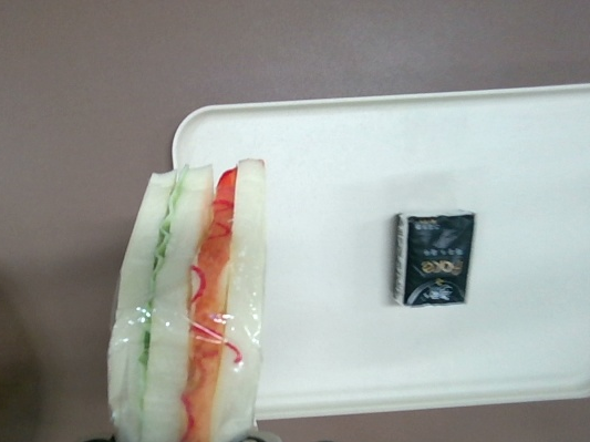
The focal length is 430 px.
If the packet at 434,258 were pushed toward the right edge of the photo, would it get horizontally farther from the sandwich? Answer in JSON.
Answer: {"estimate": "yes"}
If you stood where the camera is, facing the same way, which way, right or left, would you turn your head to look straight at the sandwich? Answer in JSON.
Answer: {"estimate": "left"}
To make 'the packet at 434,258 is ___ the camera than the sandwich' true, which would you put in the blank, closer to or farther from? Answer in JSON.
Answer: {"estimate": "farther from"}
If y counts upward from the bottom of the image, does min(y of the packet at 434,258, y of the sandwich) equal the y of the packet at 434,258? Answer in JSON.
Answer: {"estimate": "no"}
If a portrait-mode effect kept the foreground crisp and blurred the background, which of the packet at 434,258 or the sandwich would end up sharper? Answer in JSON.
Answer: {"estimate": "the sandwich"}
